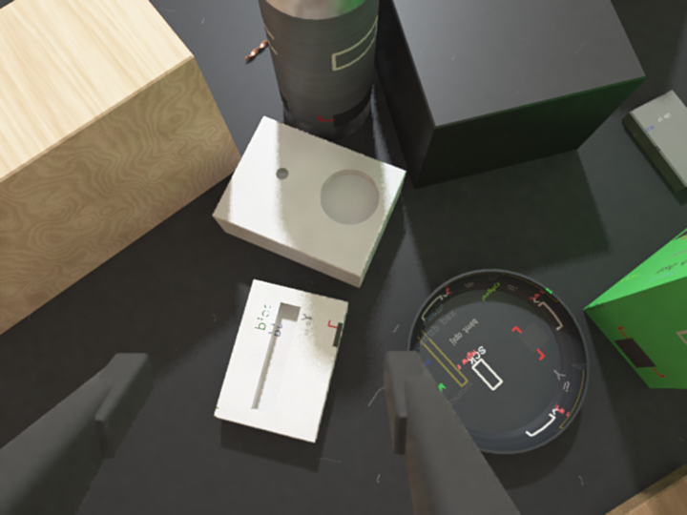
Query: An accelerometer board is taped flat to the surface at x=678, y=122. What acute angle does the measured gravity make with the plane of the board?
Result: About 90 deg.
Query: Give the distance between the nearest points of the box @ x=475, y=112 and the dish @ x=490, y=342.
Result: About 2.2 inches.
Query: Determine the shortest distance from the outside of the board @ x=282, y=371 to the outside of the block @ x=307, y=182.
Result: About 0.5 inches.
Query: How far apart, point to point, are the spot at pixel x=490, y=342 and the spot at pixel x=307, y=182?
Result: About 4.8 inches.
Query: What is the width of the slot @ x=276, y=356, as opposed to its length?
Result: About 0.4 inches.
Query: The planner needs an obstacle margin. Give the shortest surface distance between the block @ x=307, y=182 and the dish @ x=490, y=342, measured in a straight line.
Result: About 1.2 inches.
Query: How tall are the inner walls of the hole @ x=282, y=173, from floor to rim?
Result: About 0.2 inches.
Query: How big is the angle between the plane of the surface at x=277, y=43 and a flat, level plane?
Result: About 90 deg.
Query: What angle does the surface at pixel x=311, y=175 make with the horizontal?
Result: About 0 deg.
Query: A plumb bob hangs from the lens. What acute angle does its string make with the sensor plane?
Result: About 76 deg.
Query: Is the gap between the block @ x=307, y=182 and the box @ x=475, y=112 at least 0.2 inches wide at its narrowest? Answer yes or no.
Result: Yes.
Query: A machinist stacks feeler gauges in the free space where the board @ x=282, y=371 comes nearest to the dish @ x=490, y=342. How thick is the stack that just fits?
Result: About 1.3 inches.
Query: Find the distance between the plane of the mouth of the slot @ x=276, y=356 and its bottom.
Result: About 0.3 inches.
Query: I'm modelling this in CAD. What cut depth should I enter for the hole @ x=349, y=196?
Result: About 0.3 inches.
